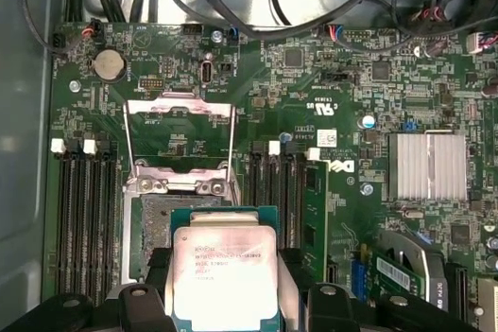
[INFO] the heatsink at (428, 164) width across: 46 mm.
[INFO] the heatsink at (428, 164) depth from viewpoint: 234 mm.
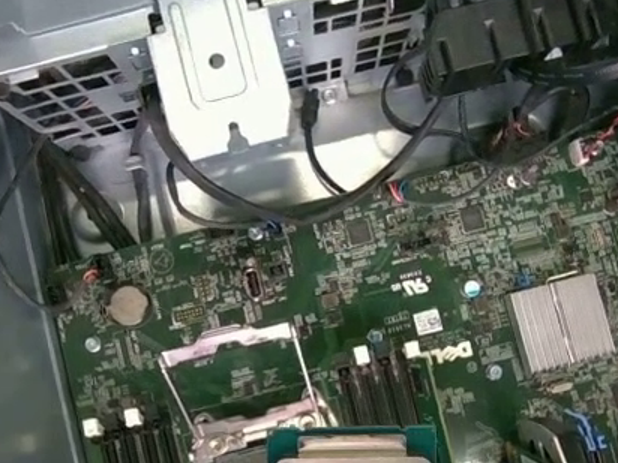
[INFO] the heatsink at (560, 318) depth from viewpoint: 295 mm.
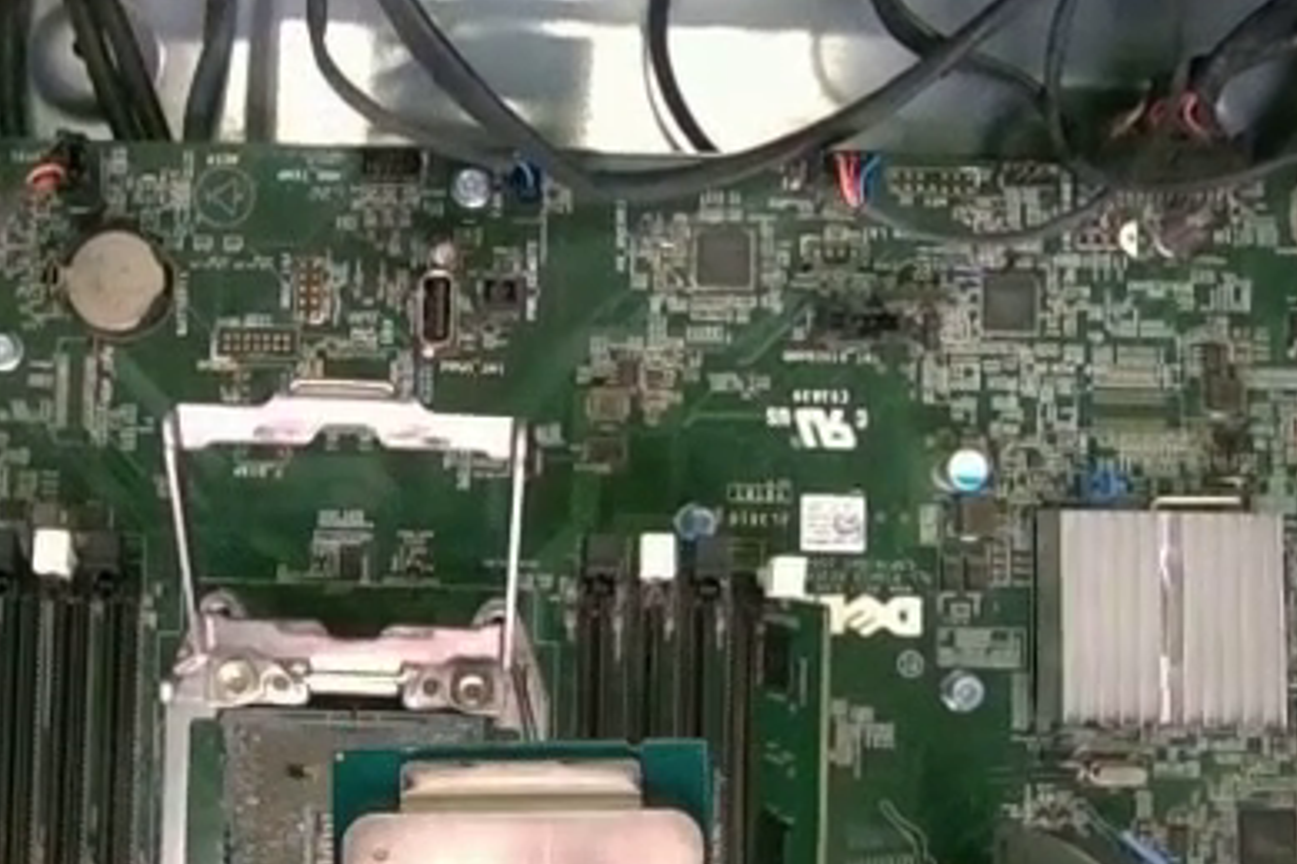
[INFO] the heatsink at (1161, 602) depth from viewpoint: 251 mm.
